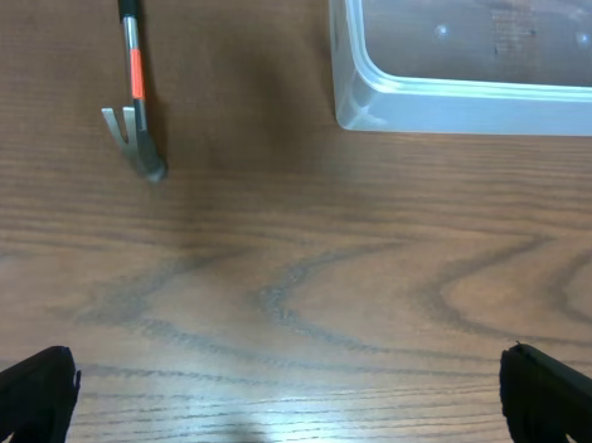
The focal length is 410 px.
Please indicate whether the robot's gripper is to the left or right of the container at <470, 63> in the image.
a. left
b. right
a. left
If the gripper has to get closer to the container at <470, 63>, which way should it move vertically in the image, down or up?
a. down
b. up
b. up
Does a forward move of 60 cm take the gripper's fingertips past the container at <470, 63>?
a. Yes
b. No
a. Yes
